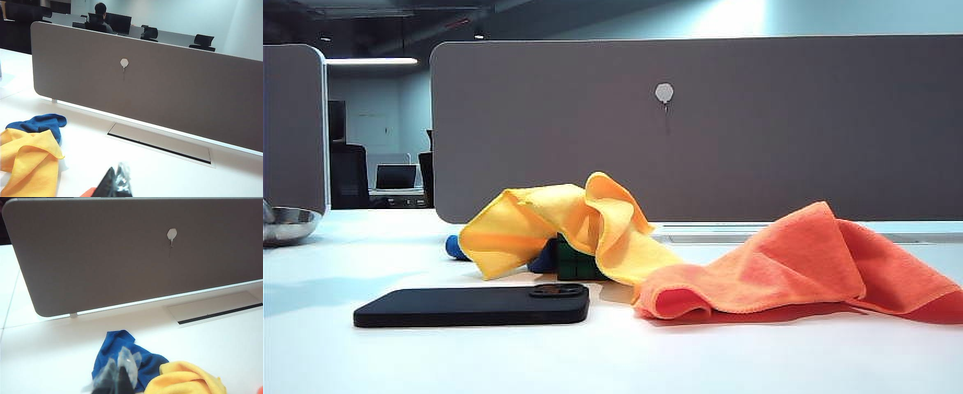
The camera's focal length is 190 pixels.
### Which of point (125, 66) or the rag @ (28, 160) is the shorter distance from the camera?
the rag @ (28, 160)

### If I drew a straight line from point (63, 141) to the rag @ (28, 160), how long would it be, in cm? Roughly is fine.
20 cm

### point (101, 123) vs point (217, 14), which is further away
point (217, 14)

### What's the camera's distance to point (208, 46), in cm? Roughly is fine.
290 cm

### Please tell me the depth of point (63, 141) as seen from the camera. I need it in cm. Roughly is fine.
62 cm

